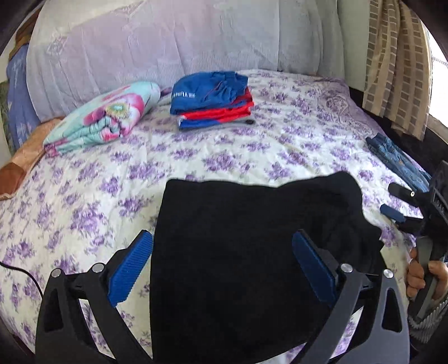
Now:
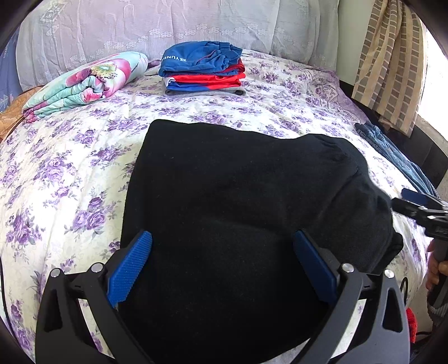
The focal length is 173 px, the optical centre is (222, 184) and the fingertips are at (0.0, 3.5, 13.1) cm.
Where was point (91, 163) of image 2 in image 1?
[120, 214]
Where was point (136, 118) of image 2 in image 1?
[154, 164]
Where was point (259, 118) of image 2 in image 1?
[267, 155]
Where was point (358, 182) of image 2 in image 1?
[347, 224]
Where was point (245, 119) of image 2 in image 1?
[253, 159]
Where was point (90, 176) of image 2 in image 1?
[120, 227]
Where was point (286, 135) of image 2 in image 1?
[291, 173]
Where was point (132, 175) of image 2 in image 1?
[156, 230]
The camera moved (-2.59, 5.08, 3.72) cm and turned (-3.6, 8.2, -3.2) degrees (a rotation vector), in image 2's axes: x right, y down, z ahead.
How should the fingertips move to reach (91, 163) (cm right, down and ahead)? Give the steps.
Same point in image 1: (120, 214)
Lens distortion: too large to triangulate
Estimated depth ≈ 17.8 cm
Right of the camera ≈ -17.1 cm
Down from the camera ≈ -2.7 cm
Offset = (right, down, depth) - fingertips = (-17.1, -2.7, 17.8) - (0.0, 3.5, 13.1) = (-17.1, -6.2, 4.7) cm
Between the fingers? no
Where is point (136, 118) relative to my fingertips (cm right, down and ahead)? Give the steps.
Same point in image 1: (154, 164)
Lens distortion: too large to triangulate
Estimated depth ≈ 27.6 cm
Right of the camera ≈ -16.0 cm
Down from the camera ≈ -12.3 cm
Offset = (right, down, depth) - fingertips = (-16.0, -12.3, 27.6) - (0.0, 3.5, 13.1) = (-16.0, -15.8, 14.5) cm
Between the fingers? no
